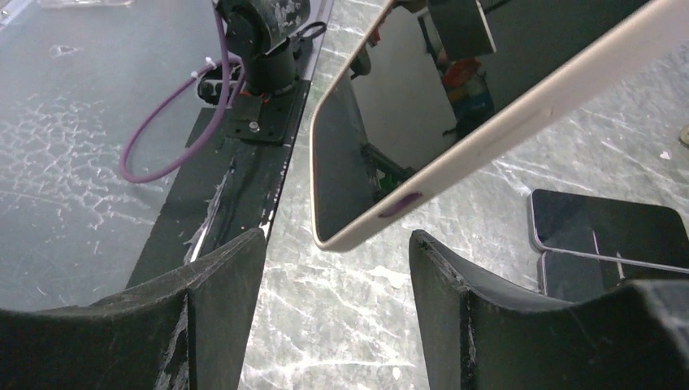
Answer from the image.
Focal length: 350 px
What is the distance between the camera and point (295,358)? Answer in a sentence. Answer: The z-distance from the camera to point (295,358) is 29.5 cm.
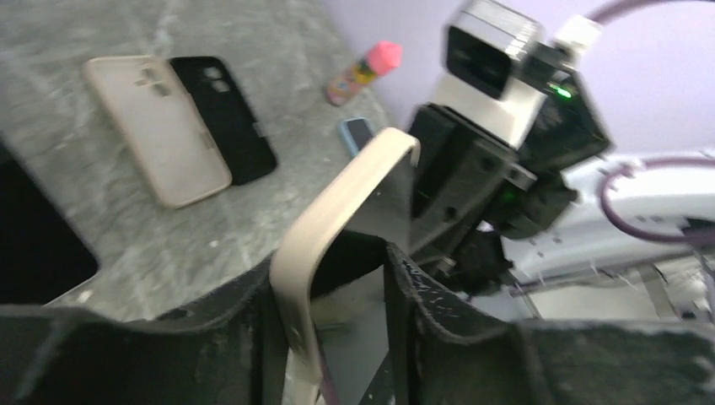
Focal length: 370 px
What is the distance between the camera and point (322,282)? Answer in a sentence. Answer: The z-distance from the camera to point (322,282) is 11.2 cm.
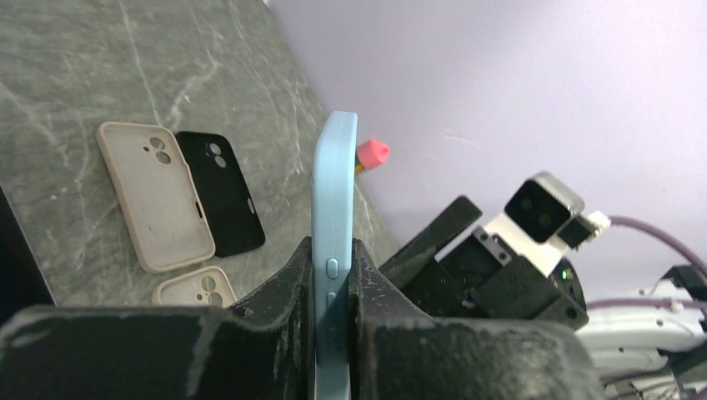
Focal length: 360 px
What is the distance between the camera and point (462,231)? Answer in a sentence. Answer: The z-distance from the camera to point (462,231) is 27.1 cm.
